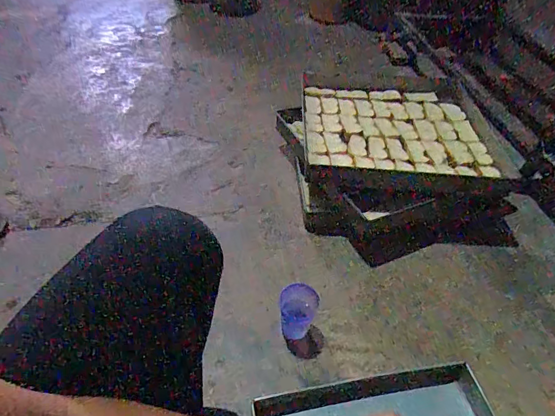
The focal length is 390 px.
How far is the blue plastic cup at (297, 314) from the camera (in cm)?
79.4
